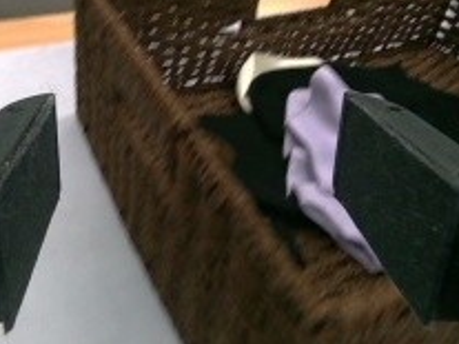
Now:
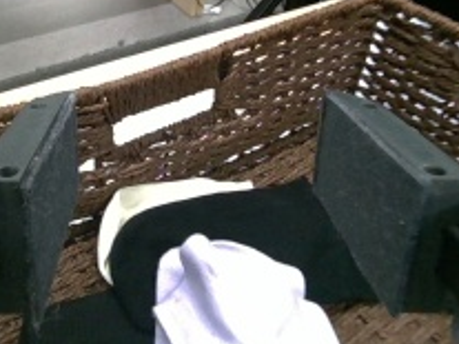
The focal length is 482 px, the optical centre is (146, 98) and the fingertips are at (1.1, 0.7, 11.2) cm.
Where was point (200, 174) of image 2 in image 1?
[312, 57]
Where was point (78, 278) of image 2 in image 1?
[219, 111]
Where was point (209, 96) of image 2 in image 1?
out of view
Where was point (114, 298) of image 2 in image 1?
[253, 118]
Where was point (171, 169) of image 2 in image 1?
[292, 47]
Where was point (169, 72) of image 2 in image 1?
out of view
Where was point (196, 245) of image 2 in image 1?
[325, 73]
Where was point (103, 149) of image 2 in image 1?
[249, 14]
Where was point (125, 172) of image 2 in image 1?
[261, 38]
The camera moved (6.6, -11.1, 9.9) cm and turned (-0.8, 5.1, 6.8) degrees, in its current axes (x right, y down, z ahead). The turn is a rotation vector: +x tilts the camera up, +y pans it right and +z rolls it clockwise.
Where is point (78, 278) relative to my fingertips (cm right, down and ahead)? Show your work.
In image 1: (219, 111)
Lens distortion: small
Corrected for the turn = (219, 111) rotated by (0.8, -5.1, -6.8) degrees = (176, 98)
Parallax in y = 98 - 278 = -180 px
Pixels from centre = 98 - 98 = 0 px
Depth = (focal length * move down - pixels from centre * move ahead) / parallax = (482 * (-11.1) - 0 * 9.9) / (-180) = (-5350.2 - 0) / (-180) = -5350.2 / (-180) = 29.7 cm
Right of the camera = (x - centre x) * depth / focal length = (78 - 146) * 29.7 / 482 = -4.2 cm
Down from the camera = (y - centre y) * depth / focal length = (278 - 98) * 29.7 / 482 = 11.1 cm
From the fingertips = (right, down, depth) - fingertips = (-4.2, 11.1, 29.7) - (1.1, 0.7, 11.2) = (-5.3, 10.4, 18.5) cm
Would the fingertips close on that exact spot? no
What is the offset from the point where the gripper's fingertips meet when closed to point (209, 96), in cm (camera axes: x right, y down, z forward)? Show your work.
In image 1: out of view, so can't triangulate
Depth by eye ≈ 32.3 cm
Right of the camera = (x - centre x) * depth / focal length = (209 - 146) * 32.3 / 482 = 4.2 cm
Down from the camera = (y - centre y) * depth / focal length = (96 - 98) * 32.3 / 482 = -0.1 cm
From the fingertips = (right, down, depth) - fingertips = (4.2, -0.1, 32.3) - (1.1, 0.7, 11.2) = (3.1, -0.8, 21.1) cm
Would the fingertips close on that exact spot? no
